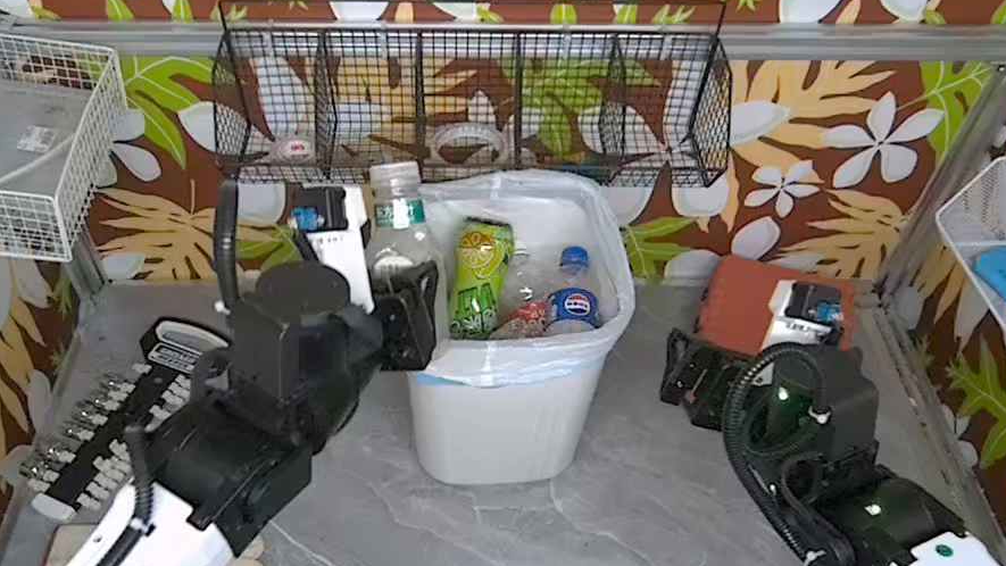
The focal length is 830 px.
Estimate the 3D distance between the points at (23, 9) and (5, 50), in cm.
5.7
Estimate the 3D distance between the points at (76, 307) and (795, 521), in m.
1.046
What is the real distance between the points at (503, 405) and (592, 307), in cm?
13.9
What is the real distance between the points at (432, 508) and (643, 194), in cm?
51.7
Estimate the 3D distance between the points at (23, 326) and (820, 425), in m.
0.959
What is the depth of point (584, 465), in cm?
103.4
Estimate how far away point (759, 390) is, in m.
0.680
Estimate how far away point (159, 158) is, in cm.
109.7
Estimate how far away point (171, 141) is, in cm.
107.9
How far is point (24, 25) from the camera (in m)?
0.941
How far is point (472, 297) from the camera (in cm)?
91.7
